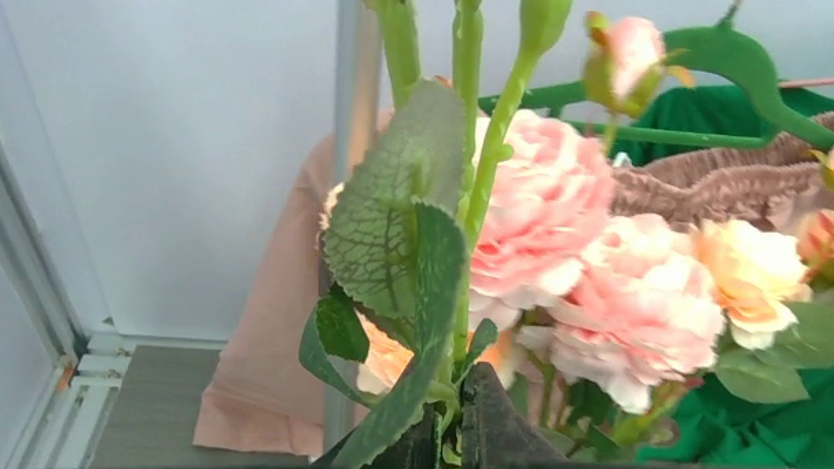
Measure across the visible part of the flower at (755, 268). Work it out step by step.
Real span ~ 5.6 cm
Edges: (733, 220), (783, 329)
Span in the image = sqrt((783 - 733)**2 + (329 - 220)**2) = 120 px
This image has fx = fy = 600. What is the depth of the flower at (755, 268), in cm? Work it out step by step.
Distance = focal length * real span / span in the image = 600 * 5.6 / 120 = 28.0 cm
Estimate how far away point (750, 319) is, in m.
0.271
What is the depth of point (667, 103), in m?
0.494
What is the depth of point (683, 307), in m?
0.213
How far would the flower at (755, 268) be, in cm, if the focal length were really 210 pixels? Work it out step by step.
Distance = focal length * real span / span in the image = 210 * 5.6 / 120 = 9.8 cm
